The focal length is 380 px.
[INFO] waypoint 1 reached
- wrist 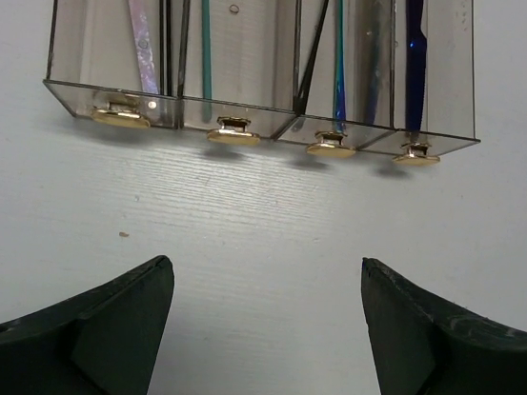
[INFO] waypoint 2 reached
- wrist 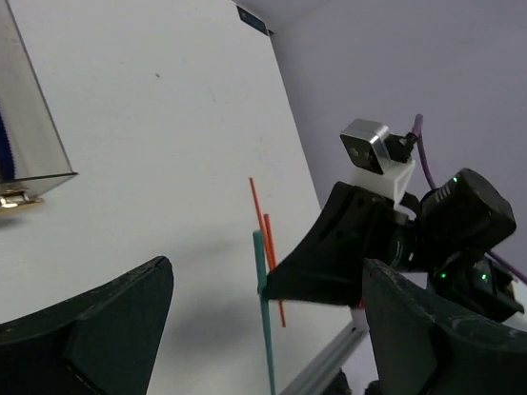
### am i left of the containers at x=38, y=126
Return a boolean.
False

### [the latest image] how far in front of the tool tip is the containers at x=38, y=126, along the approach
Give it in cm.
17.9

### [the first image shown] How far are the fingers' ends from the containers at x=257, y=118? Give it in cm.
15.4

